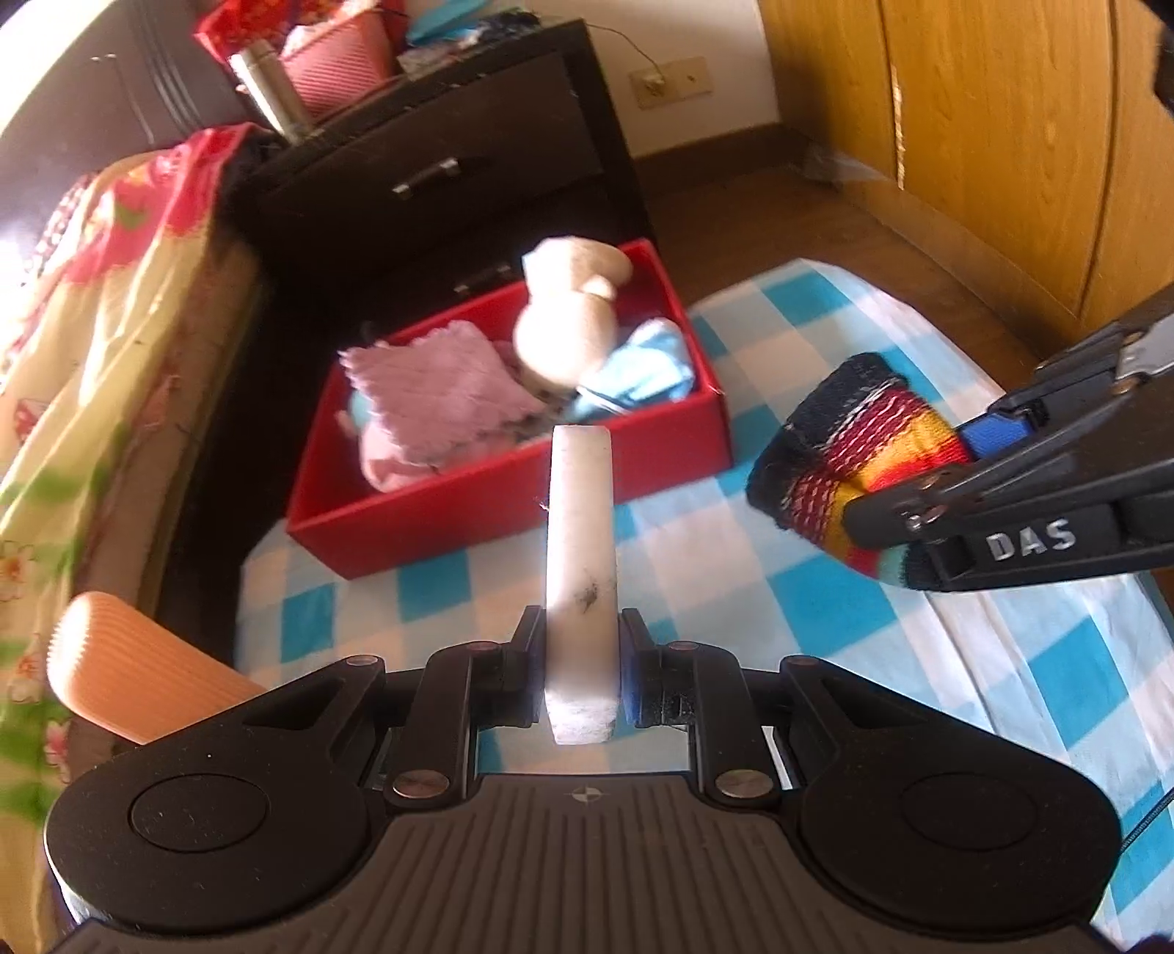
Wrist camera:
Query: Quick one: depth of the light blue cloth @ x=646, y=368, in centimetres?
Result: Approximately 31.3 centimetres
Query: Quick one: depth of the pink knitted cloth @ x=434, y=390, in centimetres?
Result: Approximately 33.9 centimetres
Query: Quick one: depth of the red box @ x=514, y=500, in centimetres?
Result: Approximately 33.1 centimetres
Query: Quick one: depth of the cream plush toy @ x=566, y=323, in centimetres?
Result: Approximately 33.3 centimetres
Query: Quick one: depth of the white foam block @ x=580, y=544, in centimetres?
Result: Approximately 15.7 centimetres
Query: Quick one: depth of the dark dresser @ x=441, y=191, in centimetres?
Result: Approximately 66.5 centimetres
